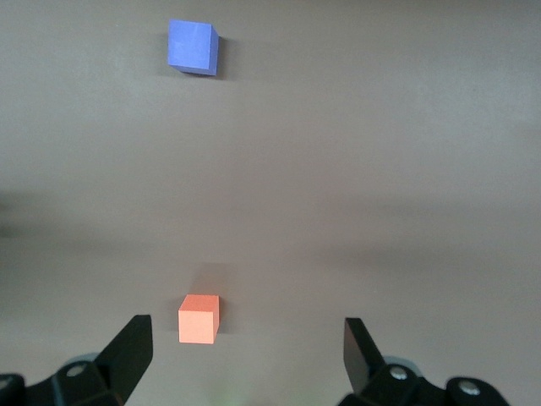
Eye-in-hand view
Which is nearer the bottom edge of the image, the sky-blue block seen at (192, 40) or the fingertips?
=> the fingertips
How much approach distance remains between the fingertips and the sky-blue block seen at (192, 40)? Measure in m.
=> 0.328 metres
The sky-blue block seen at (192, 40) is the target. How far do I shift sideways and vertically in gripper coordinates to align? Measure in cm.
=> left by 10.0 centimetres / up by 25.5 centimetres
